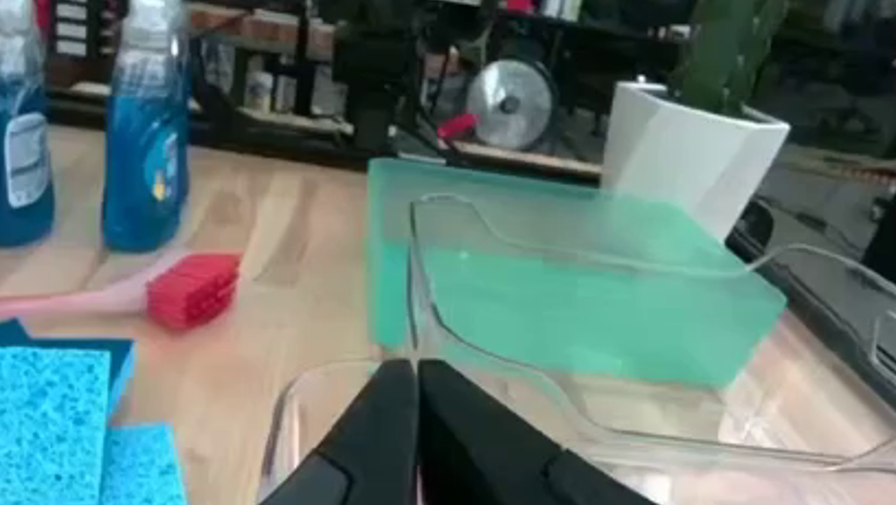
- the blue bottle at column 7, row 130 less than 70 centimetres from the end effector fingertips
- Yes.
